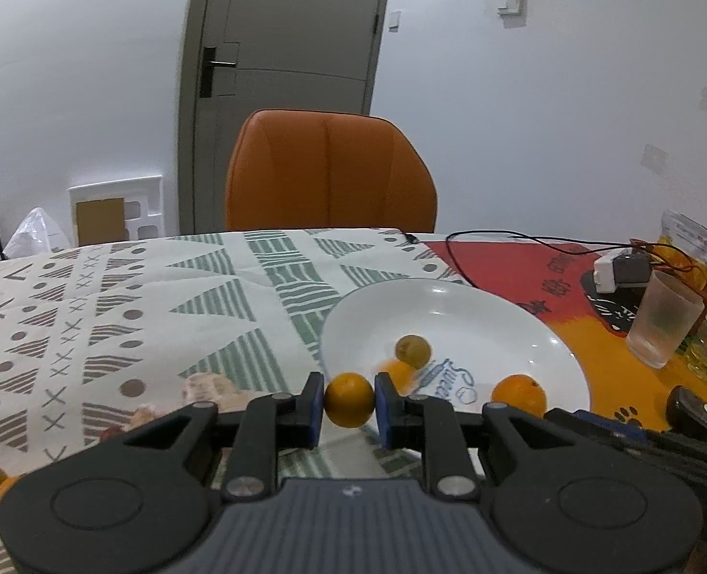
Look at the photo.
> From where this photo was taken, how far away is pixel (526,137)? Measure in centimeters. Tell me briefly.
About 85.9 centimetres.
> From the camera, how far is pixel (602,73)? Measure in centimeters. Answer in a sentence.
I'd estimate 58.4 centimetres.
> Verify: pixel (463,459) has smaller depth from the camera than pixel (83,244).
yep
> Tell me the distance from the viewpoint to pixel (573,332). Measure in centimeters. Tell me briefly.
37.7 centimetres, roughly.
